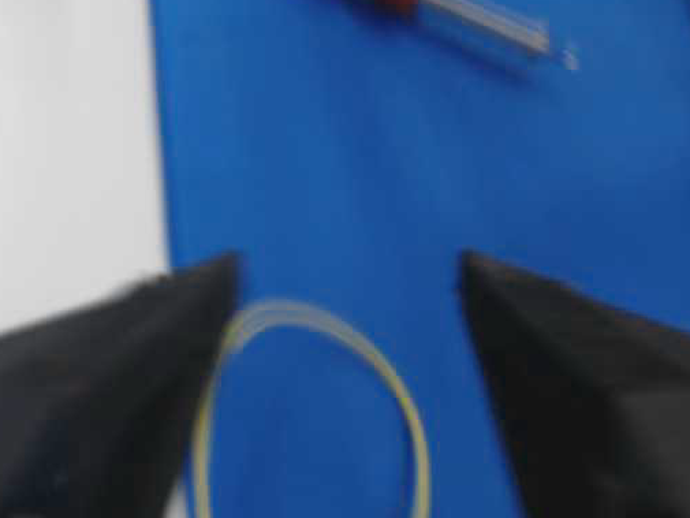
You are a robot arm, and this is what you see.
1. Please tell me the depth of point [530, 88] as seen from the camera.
0.414 metres
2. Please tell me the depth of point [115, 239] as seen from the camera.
0.360 metres
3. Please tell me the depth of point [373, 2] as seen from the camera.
0.448 metres
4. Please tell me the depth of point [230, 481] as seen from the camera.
0.308 metres
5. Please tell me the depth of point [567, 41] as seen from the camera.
0.435 metres
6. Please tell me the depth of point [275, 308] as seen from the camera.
0.349 metres
